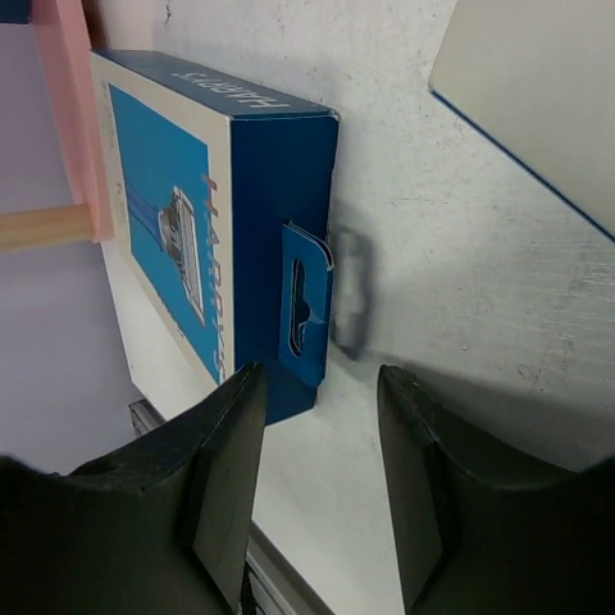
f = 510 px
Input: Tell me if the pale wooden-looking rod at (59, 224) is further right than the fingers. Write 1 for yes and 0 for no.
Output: 0
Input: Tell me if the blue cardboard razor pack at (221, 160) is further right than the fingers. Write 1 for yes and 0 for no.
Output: 0
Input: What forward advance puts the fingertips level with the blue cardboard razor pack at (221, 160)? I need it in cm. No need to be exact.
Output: 4 centimeters.
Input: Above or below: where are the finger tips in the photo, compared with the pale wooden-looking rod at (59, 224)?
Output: Below.
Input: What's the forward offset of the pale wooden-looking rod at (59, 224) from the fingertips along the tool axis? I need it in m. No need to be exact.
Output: 0.24 meters.
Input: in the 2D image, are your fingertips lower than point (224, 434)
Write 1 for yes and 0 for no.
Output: 0.
